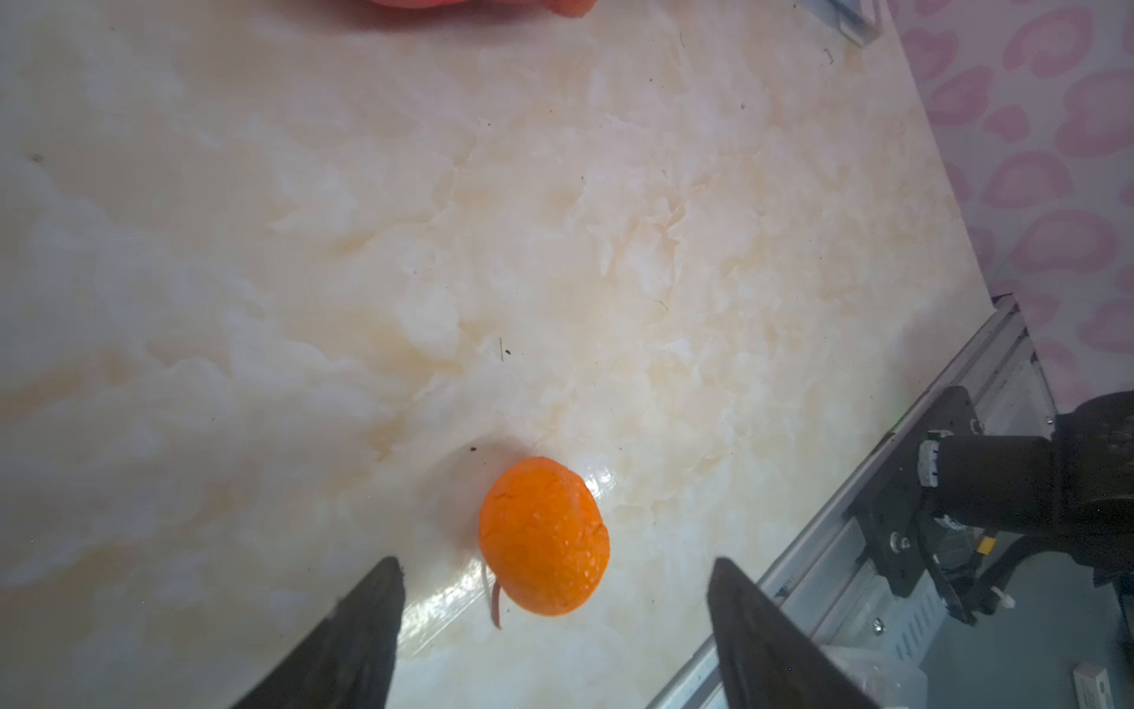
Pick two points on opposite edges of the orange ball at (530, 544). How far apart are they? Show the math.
Real size: about 4.3 cm
Edge pixels: (491, 567), (597, 507)
Size in pixels = sqrt((597 - 491)^2 + (567 - 507)^2) = 122 px
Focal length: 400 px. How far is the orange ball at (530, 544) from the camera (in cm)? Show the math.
Depth = focal length * real size / size in pixels = 400 * 4.3 / 122 = 14.1 cm
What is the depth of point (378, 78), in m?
0.17
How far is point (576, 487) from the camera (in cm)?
15.1
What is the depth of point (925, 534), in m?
0.29
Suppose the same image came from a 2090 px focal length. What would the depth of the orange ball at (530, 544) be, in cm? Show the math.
Depth = focal length * real size / size in pixels = 2090 * 4.3 / 122 = 73.7 cm
